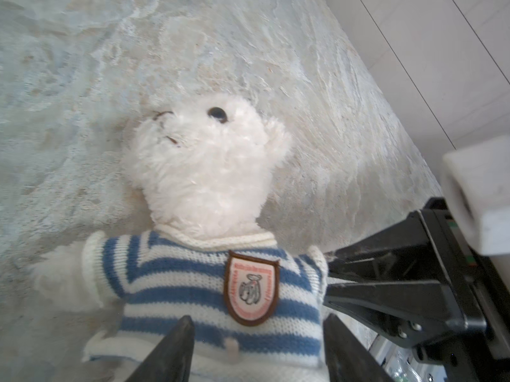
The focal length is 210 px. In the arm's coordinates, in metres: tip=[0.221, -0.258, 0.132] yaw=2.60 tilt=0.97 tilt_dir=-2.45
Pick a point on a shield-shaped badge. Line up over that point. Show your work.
Shield-shaped badge: pixel (250, 287)
Spot straight below the gripper: (237, 323)
Offset right in the picture ≈ 0.007 m
Offset up in the picture ≈ 0.017 m
Picture right, in the arm's axes = (cos(yaw), sin(yaw)) = (cos(2.60), sin(2.60)) = (-0.857, 0.516)
Picture up, in the arm's axes = (-sin(yaw), cos(yaw)) = (-0.516, -0.857)
Move = offset right × picture right + offset up × picture up = 0.007 × (-0.857, 0.516) + 0.017 × (-0.516, -0.857) = (-0.015, -0.011) m
Target = tip + move = (0.221, -0.258) + (-0.015, -0.011) = (0.206, -0.269) m
Distance to move = √((-0.015)² + (-0.011)²) = 0.019 m
Already lined up (within 0.02 m)? 0.019 < 0.02, so yes
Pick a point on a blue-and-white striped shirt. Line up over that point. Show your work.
Blue-and-white striped shirt: pixel (178, 287)
Spot straight below the gripper: (237, 323)
Offset right in the picture ≈ -0.030 m
Offset up in the picture ≈ 0.017 m
Picture right, in the arm's axes = (cos(yaw), sin(yaw)) = (cos(2.60), sin(2.60)) = (-0.857, 0.516)
Picture up, in the arm's axes = (-sin(yaw), cos(yaw)) = (-0.516, -0.857)
Move = offset right × picture right + offset up × picture up = -0.030 × (-0.857, 0.516) + 0.017 × (-0.516, -0.857) = (0.017, -0.030) m
Target = tip + move = (0.221, -0.258) + (0.017, -0.030) = (0.238, -0.288) m
Distance to move = √(0.017² + (-0.030)²) = 0.034 m
Already lined up (within 0.02 m)? 0.034 ≥ 0.02, so no
